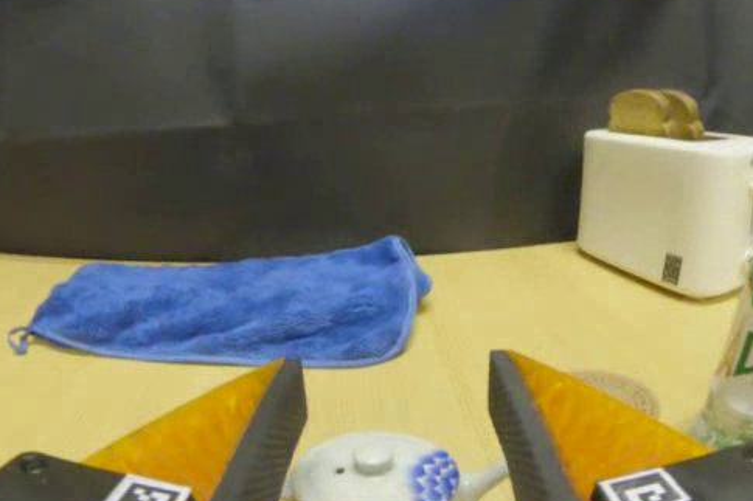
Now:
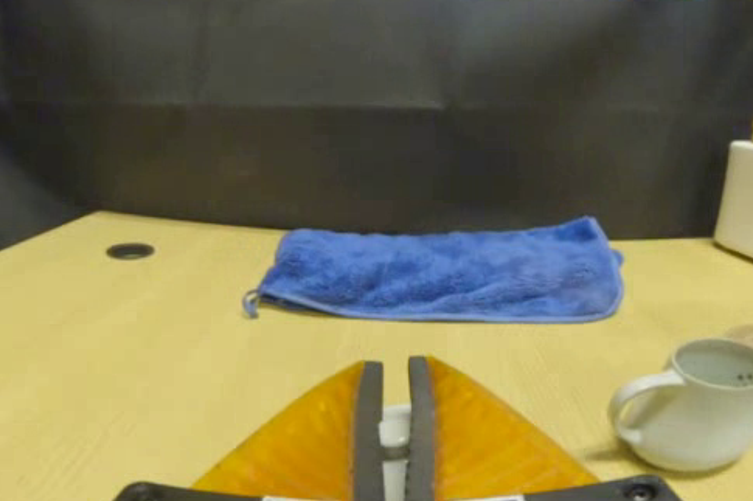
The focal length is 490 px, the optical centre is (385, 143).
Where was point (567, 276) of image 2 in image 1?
[341, 312]
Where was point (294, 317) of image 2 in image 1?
[56, 354]
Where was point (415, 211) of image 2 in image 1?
[219, 236]
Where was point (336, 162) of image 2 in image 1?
[131, 189]
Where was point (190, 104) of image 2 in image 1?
out of view
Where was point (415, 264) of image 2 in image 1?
[174, 300]
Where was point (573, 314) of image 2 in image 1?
[342, 357]
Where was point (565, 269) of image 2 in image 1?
[343, 302]
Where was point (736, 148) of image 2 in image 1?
[590, 139]
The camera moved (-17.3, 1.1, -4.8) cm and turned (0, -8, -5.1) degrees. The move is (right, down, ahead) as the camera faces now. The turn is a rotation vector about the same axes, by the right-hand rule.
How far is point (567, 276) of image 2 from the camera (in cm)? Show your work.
In image 1: (341, 312)
Lens distortion: too large to triangulate
Depth: about 43.8 cm
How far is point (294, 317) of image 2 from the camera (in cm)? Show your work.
In image 1: (56, 354)
Lens distortion: too large to triangulate
Depth: about 39.6 cm
